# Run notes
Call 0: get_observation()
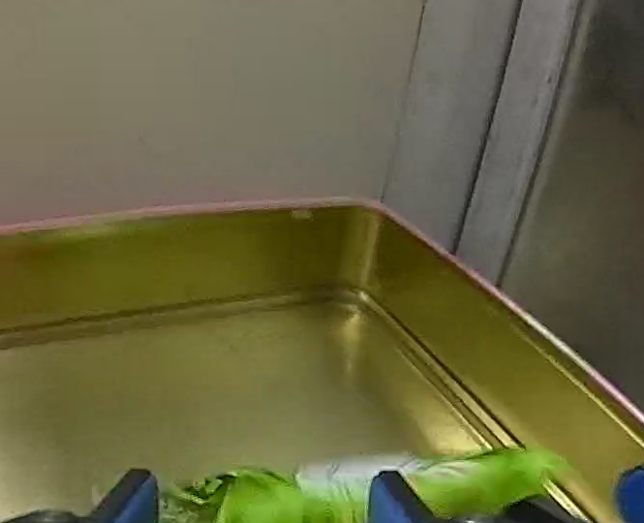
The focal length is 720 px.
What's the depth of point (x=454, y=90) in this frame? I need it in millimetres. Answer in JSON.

{"result_mm": 492}

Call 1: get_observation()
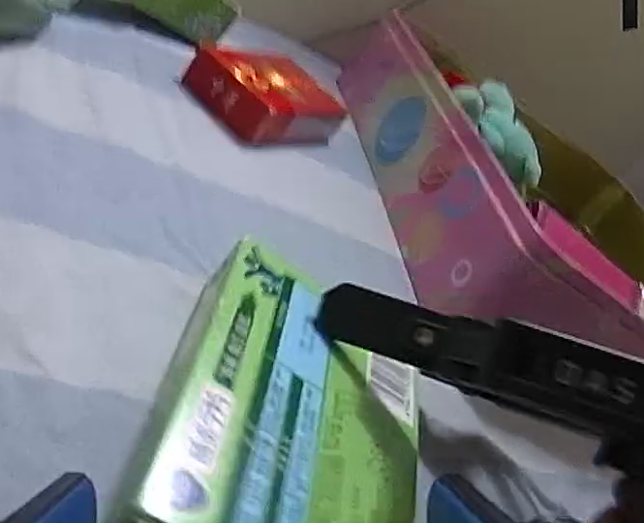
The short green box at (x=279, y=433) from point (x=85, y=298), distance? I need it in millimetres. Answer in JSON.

{"result_mm": 77}

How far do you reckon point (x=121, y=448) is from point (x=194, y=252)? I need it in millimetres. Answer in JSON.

{"result_mm": 94}

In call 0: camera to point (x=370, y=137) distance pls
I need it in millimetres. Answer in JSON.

{"result_mm": 517}

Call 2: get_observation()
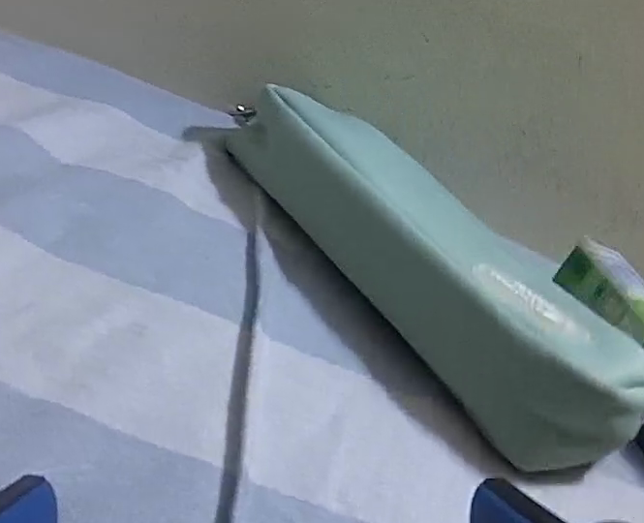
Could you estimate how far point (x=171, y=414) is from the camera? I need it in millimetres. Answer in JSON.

{"result_mm": 165}

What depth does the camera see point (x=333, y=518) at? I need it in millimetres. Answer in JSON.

{"result_mm": 165}

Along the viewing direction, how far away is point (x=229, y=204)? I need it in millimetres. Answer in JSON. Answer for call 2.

{"result_mm": 255}

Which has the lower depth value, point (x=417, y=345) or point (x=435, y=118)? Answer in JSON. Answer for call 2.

{"result": "point (x=417, y=345)"}

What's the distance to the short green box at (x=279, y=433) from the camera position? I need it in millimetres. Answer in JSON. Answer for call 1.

{"result_mm": 162}

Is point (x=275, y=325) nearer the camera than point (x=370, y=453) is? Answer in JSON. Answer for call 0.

{"result": false}

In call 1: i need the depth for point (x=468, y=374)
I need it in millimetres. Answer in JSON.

{"result_mm": 199}

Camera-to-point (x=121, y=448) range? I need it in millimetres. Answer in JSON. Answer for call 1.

{"result_mm": 172}

